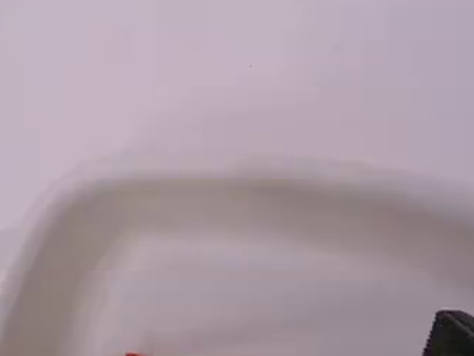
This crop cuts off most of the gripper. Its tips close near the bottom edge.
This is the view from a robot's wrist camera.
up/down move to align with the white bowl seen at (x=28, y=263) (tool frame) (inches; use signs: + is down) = 2.4
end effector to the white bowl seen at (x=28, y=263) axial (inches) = 4.0
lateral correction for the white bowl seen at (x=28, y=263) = left
